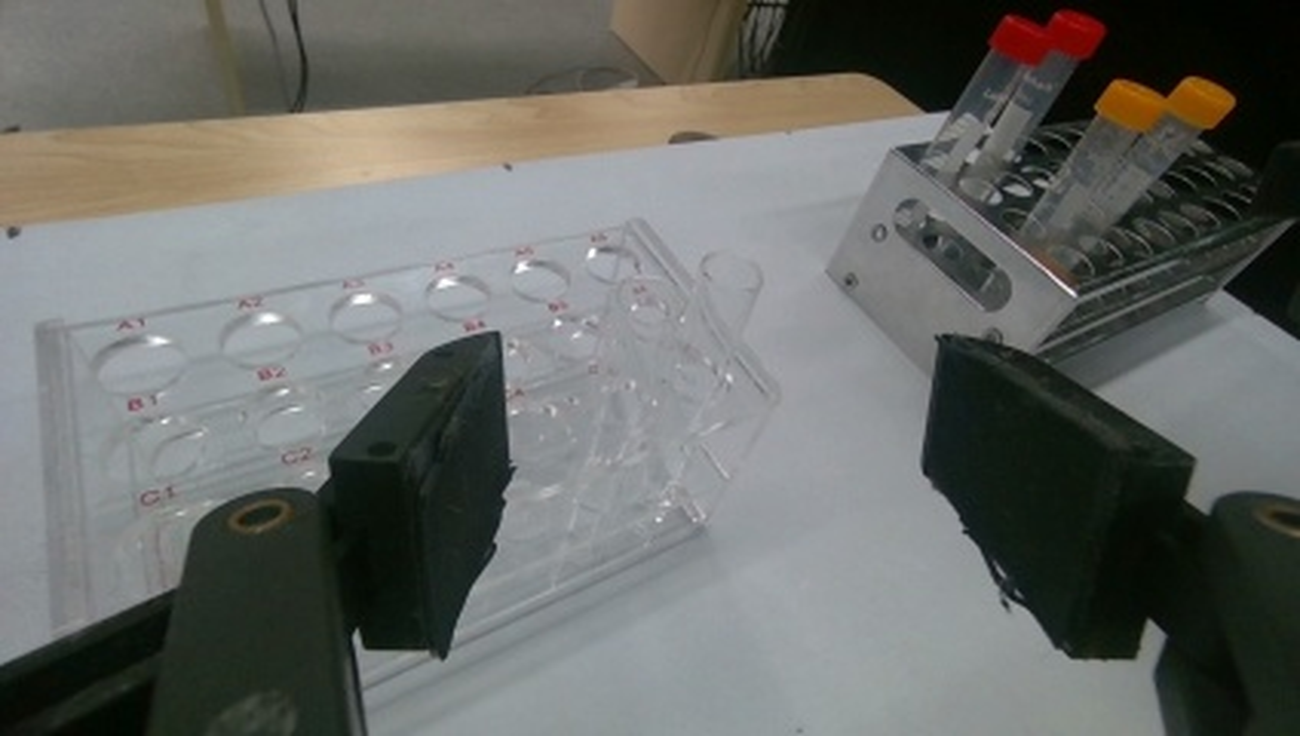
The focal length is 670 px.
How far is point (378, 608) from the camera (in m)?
0.071
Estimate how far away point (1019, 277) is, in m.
0.260
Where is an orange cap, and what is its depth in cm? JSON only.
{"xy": [1129, 102], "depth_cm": 24.4}
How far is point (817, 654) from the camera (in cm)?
20.8
